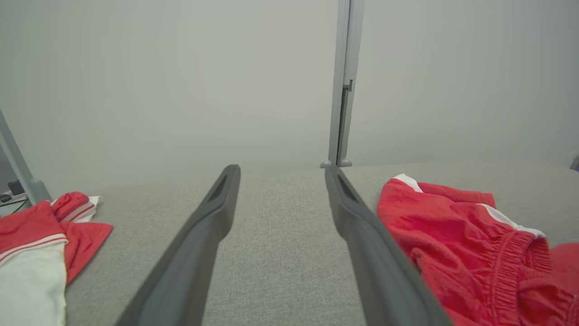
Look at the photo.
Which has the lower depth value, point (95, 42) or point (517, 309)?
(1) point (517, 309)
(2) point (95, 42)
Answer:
(1) point (517, 309)
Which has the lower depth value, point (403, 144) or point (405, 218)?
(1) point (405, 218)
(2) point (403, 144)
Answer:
(1) point (405, 218)
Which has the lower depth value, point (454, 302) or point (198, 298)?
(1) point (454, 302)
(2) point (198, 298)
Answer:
(2) point (198, 298)
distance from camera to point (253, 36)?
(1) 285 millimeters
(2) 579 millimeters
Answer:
(2) 579 millimeters
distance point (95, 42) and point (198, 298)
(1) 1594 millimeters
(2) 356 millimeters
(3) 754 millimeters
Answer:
(3) 754 millimeters
